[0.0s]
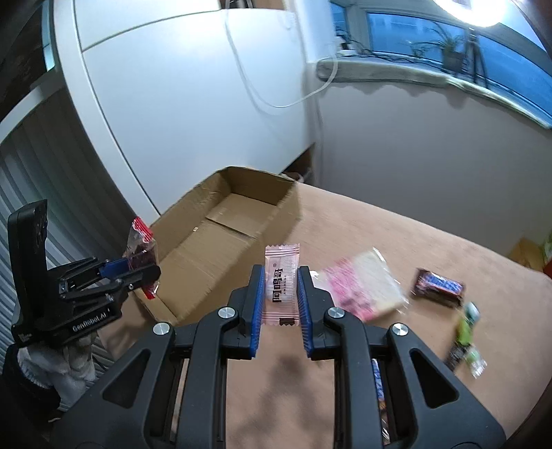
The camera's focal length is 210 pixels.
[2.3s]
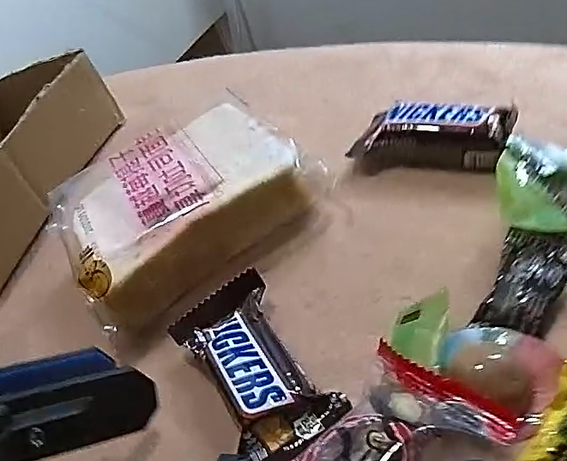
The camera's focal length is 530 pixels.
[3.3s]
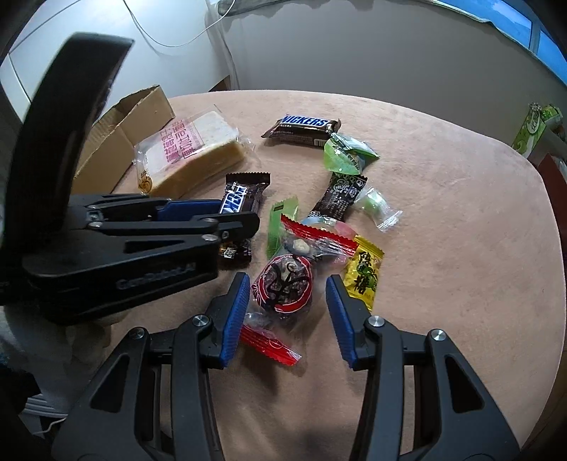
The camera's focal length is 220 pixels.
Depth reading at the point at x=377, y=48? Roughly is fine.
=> 0.43 m
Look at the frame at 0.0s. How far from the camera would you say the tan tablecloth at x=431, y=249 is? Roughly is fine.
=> 0.25 m
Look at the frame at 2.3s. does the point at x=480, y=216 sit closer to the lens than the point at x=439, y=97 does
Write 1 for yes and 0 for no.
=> 1
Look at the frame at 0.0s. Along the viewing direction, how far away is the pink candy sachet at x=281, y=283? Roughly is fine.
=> 0.12 m
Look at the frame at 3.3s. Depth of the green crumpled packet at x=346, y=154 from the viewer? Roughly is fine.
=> 0.17 m
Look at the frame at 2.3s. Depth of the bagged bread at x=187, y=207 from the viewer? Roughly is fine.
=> 0.22 m
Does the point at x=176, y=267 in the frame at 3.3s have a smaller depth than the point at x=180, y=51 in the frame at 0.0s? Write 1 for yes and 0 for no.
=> 1
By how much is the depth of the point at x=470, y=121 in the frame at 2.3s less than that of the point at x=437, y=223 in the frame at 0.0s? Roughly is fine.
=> 0.43 m
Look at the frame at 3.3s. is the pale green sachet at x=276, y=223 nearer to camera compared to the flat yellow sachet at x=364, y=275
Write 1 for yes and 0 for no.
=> 0
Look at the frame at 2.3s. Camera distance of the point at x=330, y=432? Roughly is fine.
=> 0.14 m
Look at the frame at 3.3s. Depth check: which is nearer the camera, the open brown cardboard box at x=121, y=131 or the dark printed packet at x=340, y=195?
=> the dark printed packet
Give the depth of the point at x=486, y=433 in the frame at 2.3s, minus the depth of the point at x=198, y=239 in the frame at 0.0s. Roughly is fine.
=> -0.21 m
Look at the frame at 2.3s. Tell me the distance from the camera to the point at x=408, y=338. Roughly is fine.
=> 0.17 m
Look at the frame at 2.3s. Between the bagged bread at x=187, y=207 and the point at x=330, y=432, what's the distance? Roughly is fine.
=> 0.12 m
